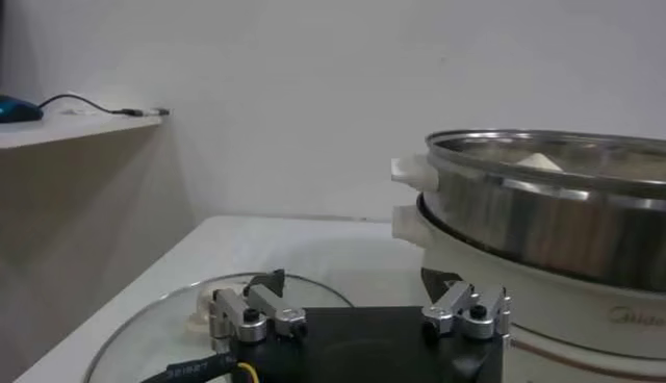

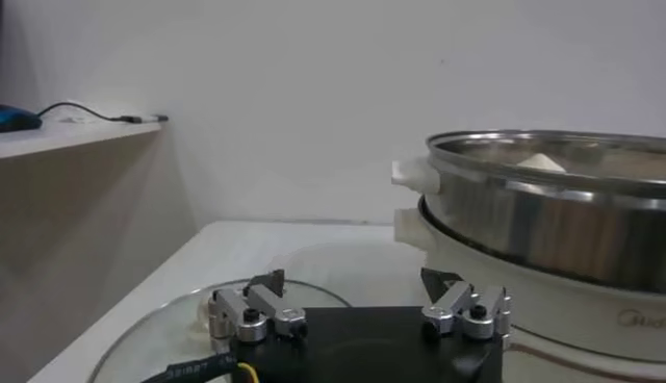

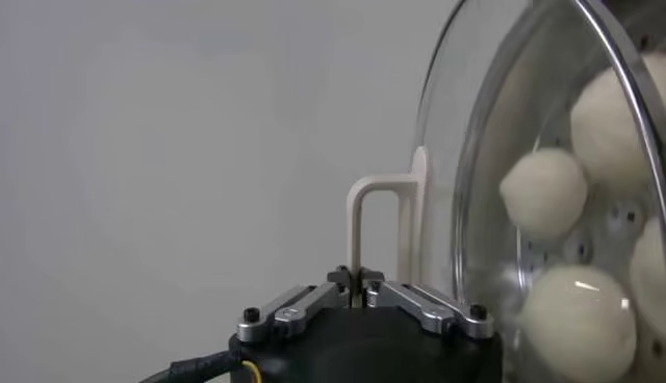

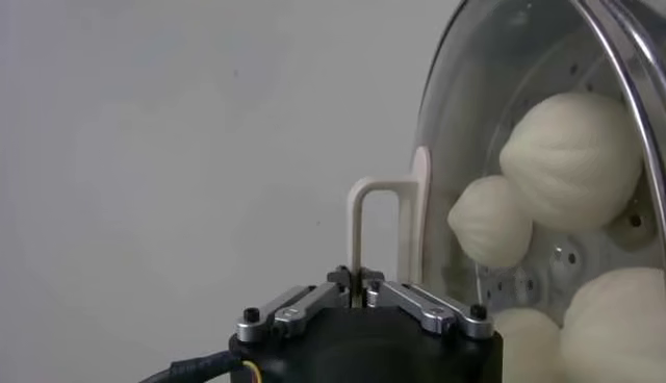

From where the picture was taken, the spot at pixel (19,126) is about 51.5 cm away.
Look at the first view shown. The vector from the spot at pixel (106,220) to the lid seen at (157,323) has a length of 52.8 cm.
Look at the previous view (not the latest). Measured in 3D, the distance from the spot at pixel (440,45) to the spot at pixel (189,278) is 57.1 cm.
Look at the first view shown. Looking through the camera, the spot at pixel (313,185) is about 72.6 cm away.
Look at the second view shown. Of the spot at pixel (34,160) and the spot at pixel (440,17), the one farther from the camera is the spot at pixel (34,160).
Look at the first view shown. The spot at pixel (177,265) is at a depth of 53.6 cm.
